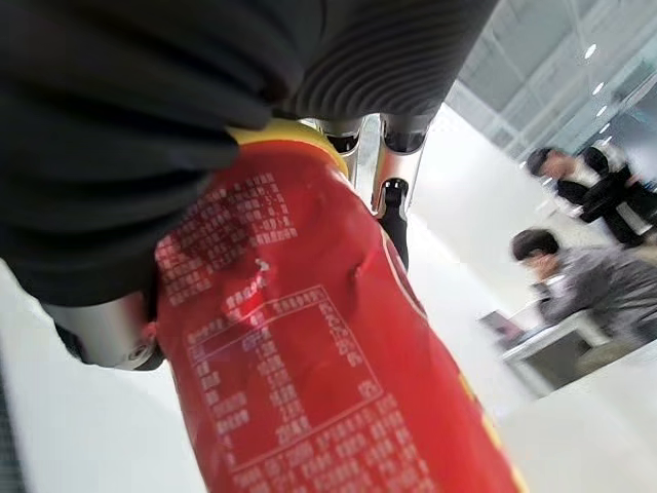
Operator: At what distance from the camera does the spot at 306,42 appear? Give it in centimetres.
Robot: Approx. 6.3 cm
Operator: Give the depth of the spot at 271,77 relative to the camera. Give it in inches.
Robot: Approx. 2.4 in
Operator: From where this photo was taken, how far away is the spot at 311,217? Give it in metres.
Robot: Approx. 0.084 m
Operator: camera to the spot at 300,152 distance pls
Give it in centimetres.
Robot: Approx. 9.3 cm
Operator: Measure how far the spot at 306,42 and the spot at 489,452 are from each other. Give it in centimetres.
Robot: Approx. 9.1 cm
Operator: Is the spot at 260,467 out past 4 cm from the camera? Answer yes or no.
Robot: Yes
